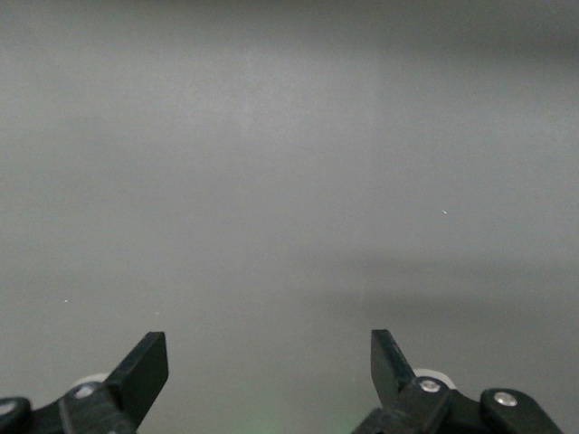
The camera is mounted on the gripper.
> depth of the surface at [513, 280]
584 millimeters
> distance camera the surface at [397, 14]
535 millimeters
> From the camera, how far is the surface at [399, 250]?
595 millimeters
